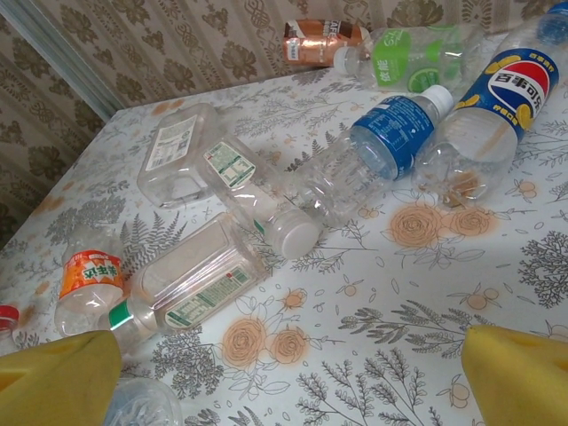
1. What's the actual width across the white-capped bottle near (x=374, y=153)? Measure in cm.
I'd say 6.1 centimetres.
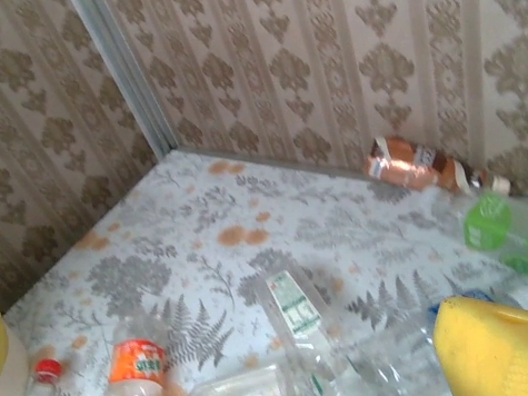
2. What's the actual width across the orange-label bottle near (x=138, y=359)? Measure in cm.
I'd say 5.4 centimetres.
